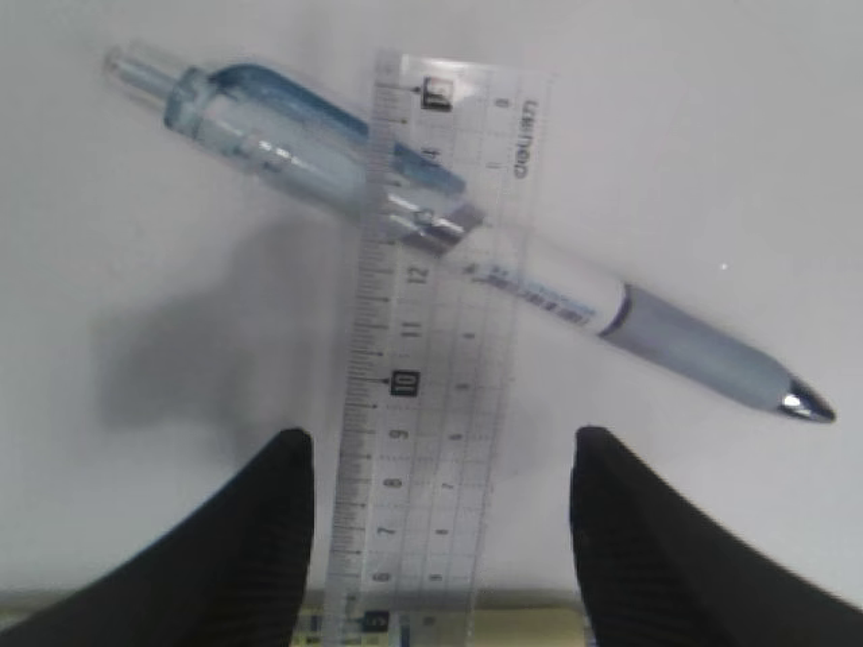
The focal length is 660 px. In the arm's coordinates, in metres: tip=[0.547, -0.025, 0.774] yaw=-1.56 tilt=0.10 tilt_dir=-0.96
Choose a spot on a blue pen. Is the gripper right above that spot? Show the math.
Blue pen: pixel (459, 243)
Going straight down, the gripper lands at: (439, 446)
Error right in the picture ≈ 0.003 m
Error up in the picture ≈ 0.041 m
Picture right, in the arm's axes = (cos(yaw), sin(yaw)) = (cos(-1.56), sin(-1.56)) = (0.011, -1.000)
Picture up, in the arm's axes = (-sin(yaw), cos(yaw)) = (1.000, 0.011)
Move = error right × picture right + error up × picture up = 0.003 × (0.011, -1.000) + 0.041 × (1.000, 0.011) = (0.041, -0.003) m
Goal = tip + move = (0.547, -0.025) + (0.041, -0.003) = (0.588, -0.028) m
Length of the move = √(0.041² + (-0.003)²) = 0.041 m
Lined up (within 0.02 m)? 0.041 ≥ 0.02, so no
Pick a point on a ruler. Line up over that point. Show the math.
Ruler: pixel (438, 351)
Going straight down, the gripper lands at: (439, 446)
Error right in the picture ≈ 0.000 m
Error up in the picture ≈ 0.020 m
Picture right, in the arm's axes = (cos(yaw), sin(yaw)) = (cos(-1.56), sin(-1.56)) = (0.011, -1.000)
Picture up, in the arm's axes = (-sin(yaw), cos(yaw)) = (1.000, 0.011)
Move = error right × picture right + error up × picture up = 0.000 × (0.011, -1.000) + 0.020 × (1.000, 0.011) = (0.020, 0.000) m
Goal = tip + move = (0.547, -0.025) + (0.020, 0.000) = (0.567, -0.025) m
Length of the move = √(0.020² + 0.000²) = 0.02000 m
Lined up to begin with (within 0.02 m)? 0.02000 ≥ 0.02, so no
